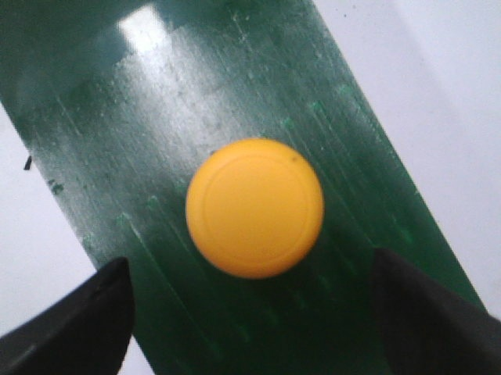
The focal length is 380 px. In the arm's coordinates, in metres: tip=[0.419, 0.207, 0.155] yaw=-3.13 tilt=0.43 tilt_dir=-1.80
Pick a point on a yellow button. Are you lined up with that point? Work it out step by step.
Yellow button: at (254, 199)
Where the gripper would land: (257, 284)
Error right in the picture ≈ -0.002 m
Error up in the picture ≈ 0.025 m
Picture right, in the arm's axes = (cos(yaw), sin(yaw)) = (cos(-3.13), sin(-3.13)) = (-1.000, -0.012)
Picture up, in the arm's axes = (-sin(yaw), cos(yaw)) = (0.012, -1.000)
Move = error right × picture right + error up × picture up = -0.002 × (-1.000, -0.012) + 0.025 × (0.012, -1.000) = (0.002, -0.025) m
Goal = tip + move = (0.419, 0.207) + (0.002, -0.025) = (0.421, 0.182) m
Distance to move = √(0.002² + (-0.025)²) = 0.025 m
Lined up (within 0.02 m)? 0.025 ≥ 0.02, so no
